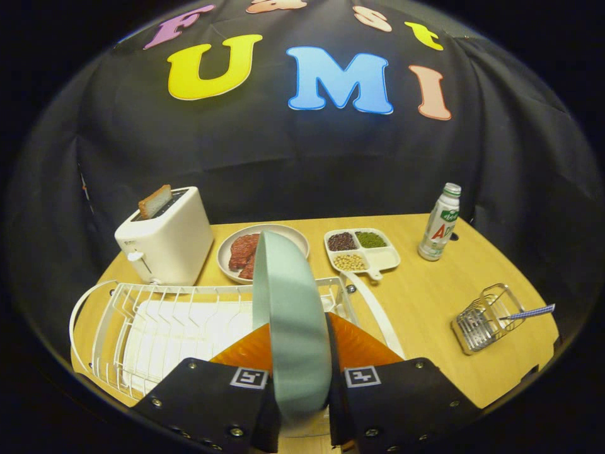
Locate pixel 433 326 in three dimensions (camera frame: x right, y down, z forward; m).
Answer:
(0.208, 0.179, 0.243)

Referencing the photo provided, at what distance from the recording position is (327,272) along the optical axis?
0.38 m

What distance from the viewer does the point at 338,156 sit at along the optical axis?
597mm

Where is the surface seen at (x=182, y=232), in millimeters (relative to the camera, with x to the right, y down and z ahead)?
(-214, 10, 325)

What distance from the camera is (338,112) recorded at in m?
0.53

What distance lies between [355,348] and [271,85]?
2.190 ft

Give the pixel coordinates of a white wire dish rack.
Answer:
(166, 314)

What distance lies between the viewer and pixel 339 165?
61.1 cm

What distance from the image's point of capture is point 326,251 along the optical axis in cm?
44.1

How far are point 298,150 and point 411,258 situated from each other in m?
0.45

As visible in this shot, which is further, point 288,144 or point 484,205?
point 484,205

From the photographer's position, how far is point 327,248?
42.0 cm

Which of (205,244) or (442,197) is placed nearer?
(442,197)

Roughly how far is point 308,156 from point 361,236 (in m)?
0.31

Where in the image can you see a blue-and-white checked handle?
(531, 313)

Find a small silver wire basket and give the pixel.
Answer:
(483, 318)

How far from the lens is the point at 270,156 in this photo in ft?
1.84

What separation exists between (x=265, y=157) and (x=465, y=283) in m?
0.62

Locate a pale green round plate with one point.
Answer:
(290, 314)

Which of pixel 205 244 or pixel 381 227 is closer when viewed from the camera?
pixel 205 244

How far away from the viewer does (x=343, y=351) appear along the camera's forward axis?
8.5 centimetres

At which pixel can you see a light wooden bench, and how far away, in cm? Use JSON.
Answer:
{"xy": [424, 303], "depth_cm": 29.1}

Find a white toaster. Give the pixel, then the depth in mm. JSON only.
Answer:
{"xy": [169, 243], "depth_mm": 282}
